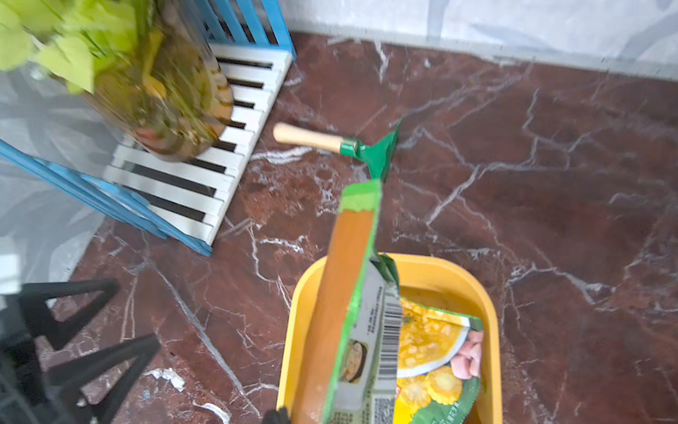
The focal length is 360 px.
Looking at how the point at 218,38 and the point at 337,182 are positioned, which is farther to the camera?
the point at 218,38

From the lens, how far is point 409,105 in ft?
1.486

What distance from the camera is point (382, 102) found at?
18.17 inches

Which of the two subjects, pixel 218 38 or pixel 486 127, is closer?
pixel 486 127

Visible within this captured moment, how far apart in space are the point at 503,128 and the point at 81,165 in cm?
56.8

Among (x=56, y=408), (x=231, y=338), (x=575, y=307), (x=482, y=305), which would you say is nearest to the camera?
(x=56, y=408)

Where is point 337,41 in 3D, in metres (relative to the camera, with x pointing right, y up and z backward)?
(-0.007, 0.221, -0.512)

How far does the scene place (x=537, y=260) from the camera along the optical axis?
36.6cm

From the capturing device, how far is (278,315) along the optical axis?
384 mm

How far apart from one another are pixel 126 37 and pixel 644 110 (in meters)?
0.501

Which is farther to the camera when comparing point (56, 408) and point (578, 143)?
point (578, 143)

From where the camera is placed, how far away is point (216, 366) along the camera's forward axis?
0.375 meters

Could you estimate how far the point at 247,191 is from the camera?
449mm

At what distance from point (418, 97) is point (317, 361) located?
42.1 cm

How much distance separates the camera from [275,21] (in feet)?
1.518

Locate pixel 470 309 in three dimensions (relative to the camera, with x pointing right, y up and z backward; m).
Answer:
(0.107, -0.077, -0.321)

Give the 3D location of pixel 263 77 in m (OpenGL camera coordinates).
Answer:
(-0.107, 0.173, -0.490)

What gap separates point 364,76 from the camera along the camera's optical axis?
18.93 inches

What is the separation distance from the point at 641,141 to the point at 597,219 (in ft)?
0.288

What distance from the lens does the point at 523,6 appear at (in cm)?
43.5

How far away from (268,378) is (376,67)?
0.376m

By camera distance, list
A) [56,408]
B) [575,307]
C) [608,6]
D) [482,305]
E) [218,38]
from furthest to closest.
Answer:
[218,38]
[608,6]
[575,307]
[482,305]
[56,408]

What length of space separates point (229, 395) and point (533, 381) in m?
0.283
